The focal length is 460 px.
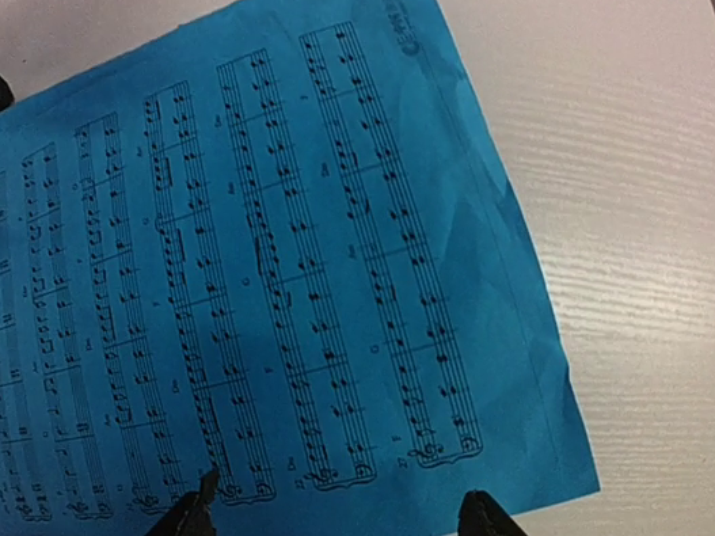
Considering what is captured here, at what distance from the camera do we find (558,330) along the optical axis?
5.75 inches

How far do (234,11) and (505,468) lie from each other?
211 mm

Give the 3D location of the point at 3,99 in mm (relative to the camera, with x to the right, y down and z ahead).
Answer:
(-186, -91, 183)

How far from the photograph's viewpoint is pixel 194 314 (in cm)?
16.0

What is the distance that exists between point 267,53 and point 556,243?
0.133m

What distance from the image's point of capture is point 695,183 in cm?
14.9

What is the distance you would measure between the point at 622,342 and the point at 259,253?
133 mm

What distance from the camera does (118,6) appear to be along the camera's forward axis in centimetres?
19.2

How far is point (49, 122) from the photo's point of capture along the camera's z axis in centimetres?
18.1

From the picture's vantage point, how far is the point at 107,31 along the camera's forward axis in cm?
19.0

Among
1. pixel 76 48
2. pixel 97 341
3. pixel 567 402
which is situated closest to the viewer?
pixel 567 402

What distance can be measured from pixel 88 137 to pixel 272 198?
3.76 inches

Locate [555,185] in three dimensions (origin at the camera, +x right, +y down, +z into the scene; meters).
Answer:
(0.071, -0.030, 0.154)

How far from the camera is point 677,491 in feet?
0.432

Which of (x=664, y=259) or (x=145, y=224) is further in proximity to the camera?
(x=145, y=224)

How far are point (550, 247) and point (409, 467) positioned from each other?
8.9cm

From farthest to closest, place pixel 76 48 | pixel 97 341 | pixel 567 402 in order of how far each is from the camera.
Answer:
1. pixel 76 48
2. pixel 97 341
3. pixel 567 402

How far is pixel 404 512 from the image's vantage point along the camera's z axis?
0.140 meters

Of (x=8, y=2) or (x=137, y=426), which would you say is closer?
(x=137, y=426)

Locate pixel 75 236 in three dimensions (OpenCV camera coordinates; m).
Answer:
(-0.119, -0.014, 0.170)

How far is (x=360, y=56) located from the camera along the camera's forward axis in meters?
0.168

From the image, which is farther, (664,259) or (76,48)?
(76,48)

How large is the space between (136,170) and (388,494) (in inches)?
6.16
